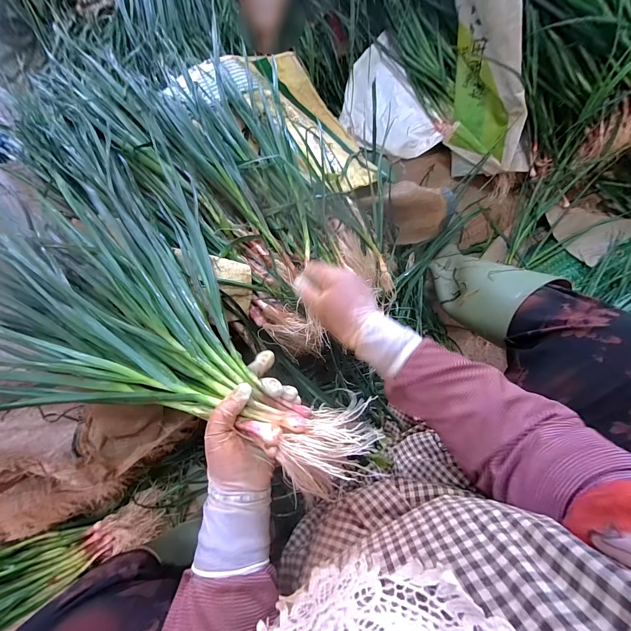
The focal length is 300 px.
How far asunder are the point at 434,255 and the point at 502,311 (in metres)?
0.207

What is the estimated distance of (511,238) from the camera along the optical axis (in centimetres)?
71.7

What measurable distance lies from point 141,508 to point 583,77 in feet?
3.797

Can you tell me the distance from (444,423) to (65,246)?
0.502 metres

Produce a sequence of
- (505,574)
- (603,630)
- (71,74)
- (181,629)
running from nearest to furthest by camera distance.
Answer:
(603,630) → (505,574) → (181,629) → (71,74)

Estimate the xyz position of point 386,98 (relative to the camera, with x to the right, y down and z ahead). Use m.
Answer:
(0.183, -0.560, 0.787)

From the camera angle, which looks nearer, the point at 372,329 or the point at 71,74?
the point at 372,329

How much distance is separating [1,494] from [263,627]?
0.496 m

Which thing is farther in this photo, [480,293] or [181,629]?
[480,293]

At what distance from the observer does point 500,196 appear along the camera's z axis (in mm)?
780

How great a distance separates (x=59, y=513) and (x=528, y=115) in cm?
115.9

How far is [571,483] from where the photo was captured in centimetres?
21.0

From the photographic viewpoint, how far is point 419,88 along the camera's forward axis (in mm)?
762

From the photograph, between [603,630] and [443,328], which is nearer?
[603,630]

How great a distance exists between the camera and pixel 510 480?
0.256 meters

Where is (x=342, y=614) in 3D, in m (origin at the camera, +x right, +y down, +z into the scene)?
(0.015, 0.170, 0.173)

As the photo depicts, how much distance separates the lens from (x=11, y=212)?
433 mm

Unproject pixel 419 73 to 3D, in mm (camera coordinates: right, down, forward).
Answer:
(254, -594, 748)

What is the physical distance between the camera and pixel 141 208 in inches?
16.25

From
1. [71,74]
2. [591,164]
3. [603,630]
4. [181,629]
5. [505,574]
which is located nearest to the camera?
[603,630]

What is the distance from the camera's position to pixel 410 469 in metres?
0.386

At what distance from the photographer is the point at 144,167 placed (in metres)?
0.446

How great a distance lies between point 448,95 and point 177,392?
0.863 m
